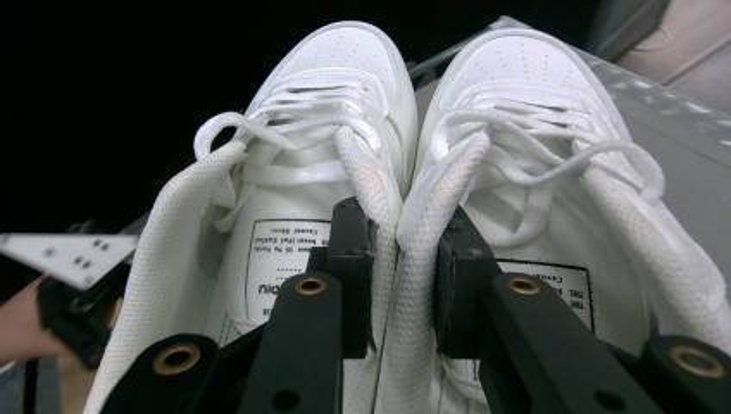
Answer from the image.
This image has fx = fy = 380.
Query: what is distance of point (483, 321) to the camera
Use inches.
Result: around 3.0 inches
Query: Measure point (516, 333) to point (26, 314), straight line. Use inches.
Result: around 16.5 inches
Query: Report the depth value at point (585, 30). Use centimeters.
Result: around 127.5 centimeters
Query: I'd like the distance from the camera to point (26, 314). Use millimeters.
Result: around 323 millimeters
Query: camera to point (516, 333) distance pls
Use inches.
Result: around 2.4 inches
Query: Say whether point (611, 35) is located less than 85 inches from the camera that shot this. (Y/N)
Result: Y
